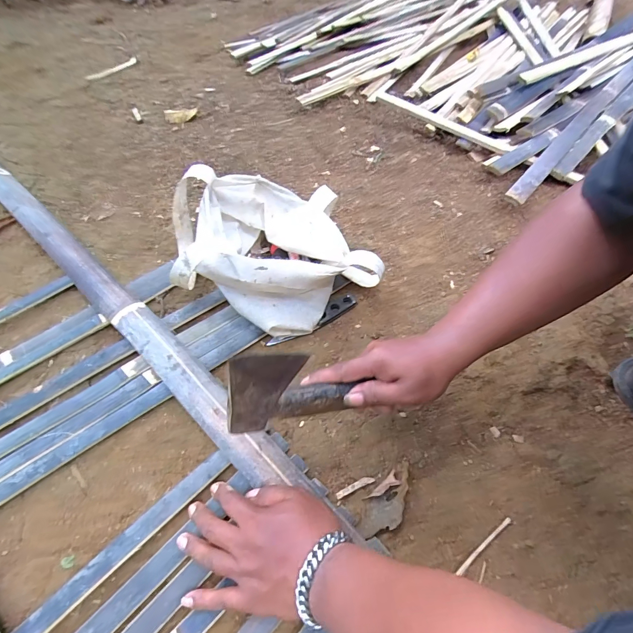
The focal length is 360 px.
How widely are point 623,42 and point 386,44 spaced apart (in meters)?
0.661

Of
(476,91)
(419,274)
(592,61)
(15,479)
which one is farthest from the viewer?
(592,61)

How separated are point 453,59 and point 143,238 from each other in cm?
104.4

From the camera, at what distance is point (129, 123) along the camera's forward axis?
918 mm

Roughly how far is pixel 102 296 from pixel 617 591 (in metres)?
0.718

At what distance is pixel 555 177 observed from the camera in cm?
72.1

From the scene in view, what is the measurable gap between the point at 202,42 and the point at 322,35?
43.7 centimetres

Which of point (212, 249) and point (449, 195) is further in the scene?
point (449, 195)

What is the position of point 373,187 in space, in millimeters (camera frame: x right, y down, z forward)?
(120, -272, 753)

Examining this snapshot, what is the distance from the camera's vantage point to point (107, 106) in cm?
95.7

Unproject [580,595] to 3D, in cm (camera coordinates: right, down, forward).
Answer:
(26.9, 28.4, 36.3)

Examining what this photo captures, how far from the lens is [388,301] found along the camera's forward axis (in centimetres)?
57.8

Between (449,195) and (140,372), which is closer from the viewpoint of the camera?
(140,372)

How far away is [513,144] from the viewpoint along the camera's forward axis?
0.804 m

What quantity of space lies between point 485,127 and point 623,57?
552 mm

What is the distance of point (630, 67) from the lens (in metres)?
0.928

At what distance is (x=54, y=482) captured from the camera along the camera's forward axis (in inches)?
15.94

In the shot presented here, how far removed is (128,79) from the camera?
3.420 feet

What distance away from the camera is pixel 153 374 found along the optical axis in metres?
0.476

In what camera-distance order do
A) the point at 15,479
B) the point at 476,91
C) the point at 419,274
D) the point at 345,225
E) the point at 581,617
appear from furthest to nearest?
1. the point at 476,91
2. the point at 345,225
3. the point at 419,274
4. the point at 15,479
5. the point at 581,617

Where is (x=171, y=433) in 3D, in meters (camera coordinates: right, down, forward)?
(-0.183, 0.147, 0.444)

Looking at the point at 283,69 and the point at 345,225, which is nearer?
the point at 345,225

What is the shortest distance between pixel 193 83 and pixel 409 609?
1251 millimetres
